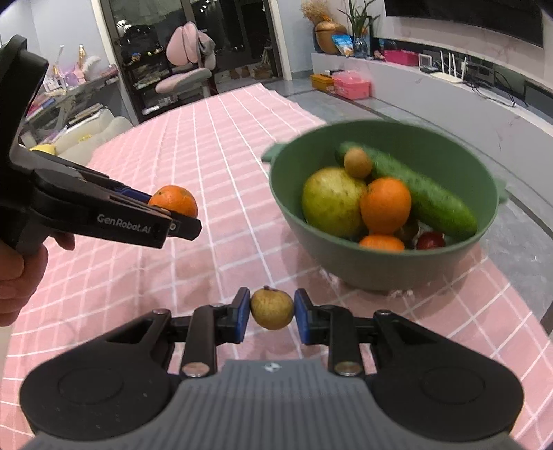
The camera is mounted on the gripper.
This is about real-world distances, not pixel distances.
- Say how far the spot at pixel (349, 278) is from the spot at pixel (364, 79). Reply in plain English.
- Roughly 210.4cm.
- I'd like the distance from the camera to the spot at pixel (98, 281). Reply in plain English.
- 27.3cm from the camera.
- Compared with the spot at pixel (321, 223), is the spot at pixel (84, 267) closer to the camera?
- no
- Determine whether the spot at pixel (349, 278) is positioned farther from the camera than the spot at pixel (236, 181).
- no
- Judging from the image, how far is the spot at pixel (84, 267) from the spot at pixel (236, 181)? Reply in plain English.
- 25.8cm or so.
